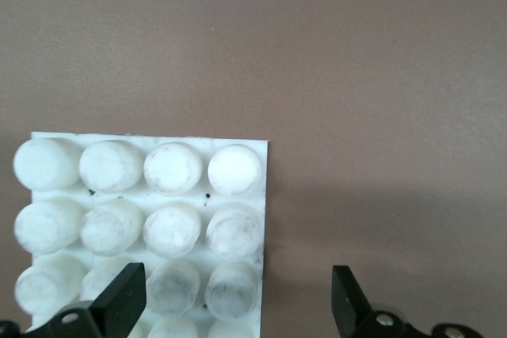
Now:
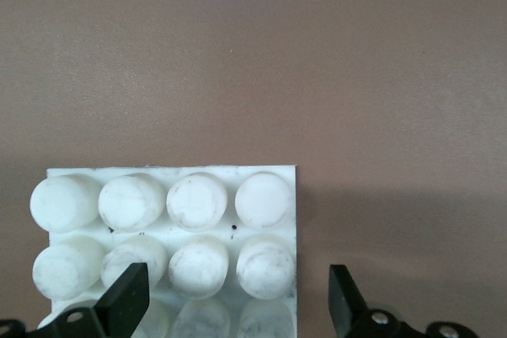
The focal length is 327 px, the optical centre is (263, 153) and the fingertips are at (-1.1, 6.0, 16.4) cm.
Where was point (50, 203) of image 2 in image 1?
[32, 163]
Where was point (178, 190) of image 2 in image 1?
[154, 156]
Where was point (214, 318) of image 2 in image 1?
[184, 276]
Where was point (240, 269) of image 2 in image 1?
[209, 233]
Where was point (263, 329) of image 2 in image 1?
[228, 288]
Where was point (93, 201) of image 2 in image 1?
[74, 164]
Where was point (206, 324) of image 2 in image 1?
[176, 282]
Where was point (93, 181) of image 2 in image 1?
[75, 145]
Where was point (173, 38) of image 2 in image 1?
[157, 13]
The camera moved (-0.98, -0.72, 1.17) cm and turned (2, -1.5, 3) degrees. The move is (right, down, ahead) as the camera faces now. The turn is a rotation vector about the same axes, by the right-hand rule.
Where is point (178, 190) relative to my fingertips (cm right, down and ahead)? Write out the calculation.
In image 1: (154, 156)
Lens distortion: small
Corrected for the turn = (154, 156) rotated by (-2, 1.5, -3) degrees = (164, 173)
Parallax in y = 173 - 190 = -17 px
Pixels from centre = 173 - 153 = 20 px
Depth = (focal length * move down - pixels from centre * move ahead) / parallax = (327 * (-0.72) - 20 * 1.17) / (-17) = (-235.44 - 23.4) / (-17) = -258.84 / (-17) = 15.2 cm
Right of the camera = (x - centre x) * depth / focal length = (178 - 263) * 15.2 / 327 = -4.0 cm
Down from the camera = (y - centre y) * depth / focal length = (190 - 153) * 15.2 / 327 = 1.7 cm
From the fingertips = (right, down, depth) - fingertips = (-4.0, 1.7, 15.2) - (-1.1, 6.0, 16.4) = (-2.9, -4.3, -1.2) cm
Between the fingers? no
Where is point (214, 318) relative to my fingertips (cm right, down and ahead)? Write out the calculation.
In image 1: (184, 276)
Lens distortion: small
Corrected for the turn = (184, 276) rotated by (-2, 1.5, -3) degrees = (199, 292)
Parallax in y = 292 - 318 = -26 px
Pixels from centre = 292 - 153 = 139 px
Depth = (focal length * move down - pixels from centre * move ahead) / parallax = (327 * (-0.72) - 139 * 1.17) / (-26) = (-235.44 - 162.63) / (-26) = -398.07 / (-26) = 15.3 cm
Right of the camera = (x - centre x) * depth / focal length = (214 - 263) * 15.3 / 327 = -2.3 cm
Down from the camera = (y - centre y) * depth / focal length = (318 - 153) * 15.3 / 327 = 7.7 cm
From the fingertips = (right, down, depth) - fingertips = (-2.3, 7.7, 15.3) - (-1.1, 6.0, 16.4) = (-1.2, 1.7, -1.1) cm
Between the fingers? maybe
